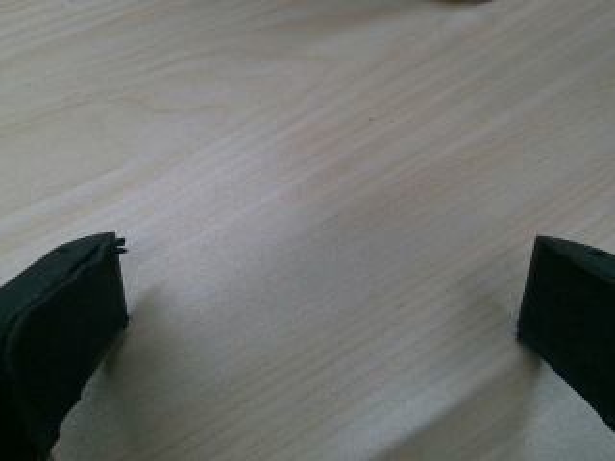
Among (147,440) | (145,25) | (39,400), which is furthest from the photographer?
(145,25)

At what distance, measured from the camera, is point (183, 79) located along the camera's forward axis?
128 mm

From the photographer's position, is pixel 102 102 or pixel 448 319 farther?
pixel 102 102

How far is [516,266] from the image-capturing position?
0.11 m

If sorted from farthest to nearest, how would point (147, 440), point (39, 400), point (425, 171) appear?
1. point (425, 171)
2. point (147, 440)
3. point (39, 400)

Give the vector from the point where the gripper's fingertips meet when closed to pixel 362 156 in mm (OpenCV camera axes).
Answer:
(12, -28, 4)

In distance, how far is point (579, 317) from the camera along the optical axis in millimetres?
75

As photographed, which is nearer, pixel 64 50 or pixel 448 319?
pixel 448 319

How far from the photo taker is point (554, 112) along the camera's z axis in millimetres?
129

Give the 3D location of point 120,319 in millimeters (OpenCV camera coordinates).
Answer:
(-41, 20, 89)

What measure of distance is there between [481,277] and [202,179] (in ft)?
0.25

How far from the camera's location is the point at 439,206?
11.2cm

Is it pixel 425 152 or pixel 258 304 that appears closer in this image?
pixel 258 304

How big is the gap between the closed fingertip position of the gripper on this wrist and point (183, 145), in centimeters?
5.0

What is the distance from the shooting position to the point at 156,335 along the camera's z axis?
3.68 inches

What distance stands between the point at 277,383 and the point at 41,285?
0.05 m

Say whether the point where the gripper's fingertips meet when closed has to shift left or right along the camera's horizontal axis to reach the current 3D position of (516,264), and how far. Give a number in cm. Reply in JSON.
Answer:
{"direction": "right", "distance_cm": 4.8}

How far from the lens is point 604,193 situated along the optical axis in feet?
0.38

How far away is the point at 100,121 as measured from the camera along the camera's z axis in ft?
0.39

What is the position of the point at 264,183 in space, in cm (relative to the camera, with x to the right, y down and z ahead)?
(-1.2, -1.3, 11.2)

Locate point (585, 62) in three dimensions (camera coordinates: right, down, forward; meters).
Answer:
(0.089, -0.054, 0.139)

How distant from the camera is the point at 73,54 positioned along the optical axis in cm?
13.1

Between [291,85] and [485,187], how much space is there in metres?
0.06

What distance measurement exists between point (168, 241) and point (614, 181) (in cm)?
12.1

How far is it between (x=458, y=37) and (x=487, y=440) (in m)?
0.12

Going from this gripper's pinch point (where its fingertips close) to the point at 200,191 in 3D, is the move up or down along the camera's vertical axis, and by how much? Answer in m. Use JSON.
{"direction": "up", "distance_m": 0.018}

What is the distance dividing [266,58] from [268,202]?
54mm
